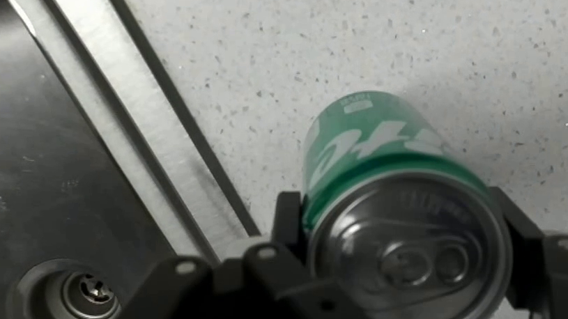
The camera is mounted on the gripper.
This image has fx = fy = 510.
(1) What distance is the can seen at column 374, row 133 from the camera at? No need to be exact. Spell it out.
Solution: One hundred fifty-nine millimetres.
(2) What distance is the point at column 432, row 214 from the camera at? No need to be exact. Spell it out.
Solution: One hundred thirty-eight millimetres.
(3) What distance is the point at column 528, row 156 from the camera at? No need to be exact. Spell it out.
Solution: Two hundred seventy-three millimetres.
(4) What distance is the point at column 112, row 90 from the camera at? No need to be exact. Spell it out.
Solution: Two hundred seventy-one millimetres.
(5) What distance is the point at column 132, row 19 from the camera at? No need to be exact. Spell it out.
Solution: Two hundred sixty-two millimetres.
